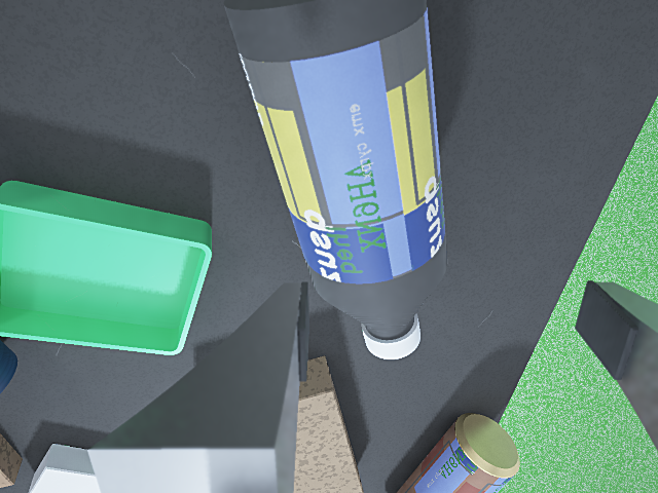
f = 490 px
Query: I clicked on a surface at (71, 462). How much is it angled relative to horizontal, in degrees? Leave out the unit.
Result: 90
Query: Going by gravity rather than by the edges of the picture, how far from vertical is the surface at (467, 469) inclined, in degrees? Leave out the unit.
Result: 38
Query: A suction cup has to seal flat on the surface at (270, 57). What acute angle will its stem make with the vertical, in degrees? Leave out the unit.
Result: 45
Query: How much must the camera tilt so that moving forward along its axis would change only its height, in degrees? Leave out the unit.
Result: 37
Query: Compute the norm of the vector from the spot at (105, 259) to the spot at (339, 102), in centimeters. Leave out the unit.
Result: 15.2
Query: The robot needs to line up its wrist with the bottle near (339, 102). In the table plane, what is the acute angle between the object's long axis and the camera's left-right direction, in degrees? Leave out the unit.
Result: 78
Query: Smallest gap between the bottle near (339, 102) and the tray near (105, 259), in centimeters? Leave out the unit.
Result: 4.2
